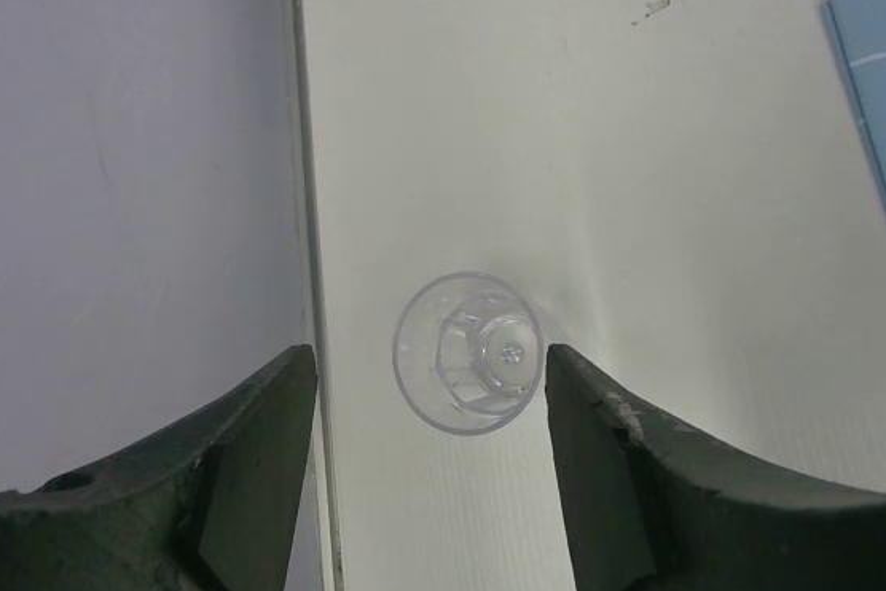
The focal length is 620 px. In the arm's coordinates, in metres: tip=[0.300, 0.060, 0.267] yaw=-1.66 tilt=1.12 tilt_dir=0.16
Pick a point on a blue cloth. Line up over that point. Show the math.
Blue cloth: pixel (882, 16)
Where the gripper would land: (622, 373)
Gap right in the image: about 0.151 m
Gap up in the image: about 0.190 m
Image right, in the arm's axes = (cos(yaw), sin(yaw)) = (cos(-1.66), sin(-1.66)) = (-0.089, -0.996)
Image up, in the arm's axes = (-sin(yaw), cos(yaw)) = (0.996, -0.089)
Move = gap right * image right + gap up * image up = 0.151 * (-0.089, -0.996) + 0.190 * (0.996, -0.089) = (0.176, -0.167) m
New position = tip + move = (0.300, 0.060) + (0.176, -0.167) = (0.476, -0.107) m
Length of the move = sqrt(0.176^2 + (-0.167)^2) = 0.243 m
Lined up already (within 0.02 m)? 0.243 >= 0.02, so no
